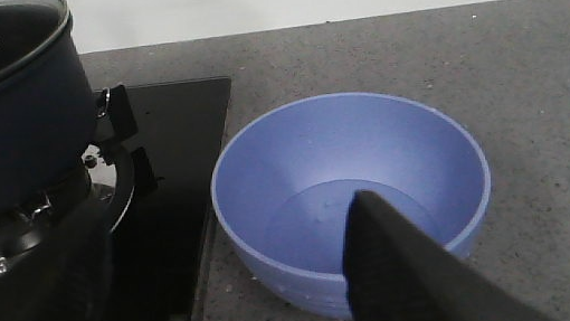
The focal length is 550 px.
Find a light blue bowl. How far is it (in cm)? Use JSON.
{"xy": [288, 175], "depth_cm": 38.4}
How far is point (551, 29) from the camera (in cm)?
52.2
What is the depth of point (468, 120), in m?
0.435
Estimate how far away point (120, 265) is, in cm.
36.8
